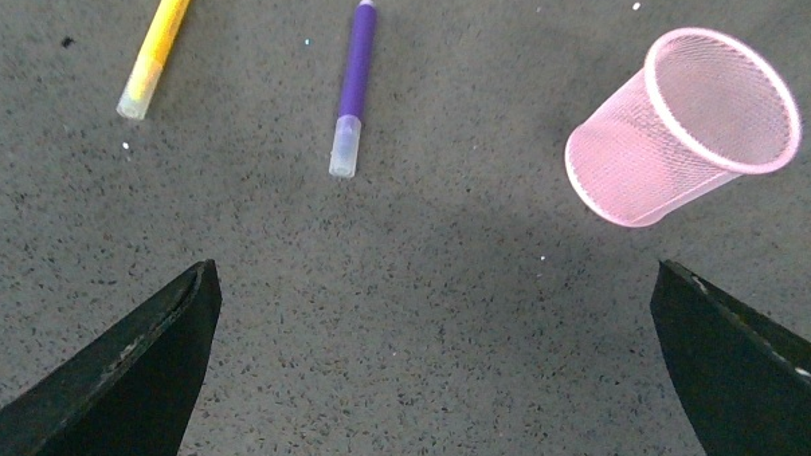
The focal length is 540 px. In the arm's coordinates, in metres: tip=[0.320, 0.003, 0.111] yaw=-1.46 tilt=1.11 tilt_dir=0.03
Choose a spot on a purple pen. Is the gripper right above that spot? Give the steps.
Purple pen: at (347, 136)
Spot straight below the gripper: (321, 423)
Error right in the image ≈ 0.001 m
Error up in the image ≈ 0.154 m
Image right, in the arm's axes = (cos(yaw), sin(yaw)) = (cos(-1.46), sin(-1.46)) = (0.111, -0.994)
Image up, in the arm's axes = (-sin(yaw), cos(yaw)) = (0.994, 0.111)
Move = error right × image right + error up × image up = 0.001 × (0.111, -0.994) + 0.154 × (0.994, 0.111) = (0.153, 0.016) m
New position = tip + move = (0.320, 0.003) + (0.153, 0.016) = (0.473, 0.019) m
Length of the move = √(0.153² + 0.016²) = 0.154 m
Lined up (within 0.02 m)? 0.154 ≥ 0.02, so no
